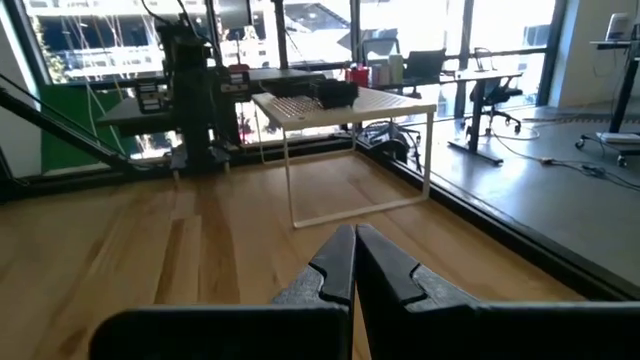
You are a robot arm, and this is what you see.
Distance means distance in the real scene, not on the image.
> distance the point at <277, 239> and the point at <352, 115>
20 cm
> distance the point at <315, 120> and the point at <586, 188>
282 cm
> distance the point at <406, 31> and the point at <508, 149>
174 cm
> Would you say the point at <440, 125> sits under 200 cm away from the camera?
Nope
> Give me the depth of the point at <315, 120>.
42 cm
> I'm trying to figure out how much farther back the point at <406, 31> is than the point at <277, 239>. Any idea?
327 cm
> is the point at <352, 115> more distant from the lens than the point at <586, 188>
Nope
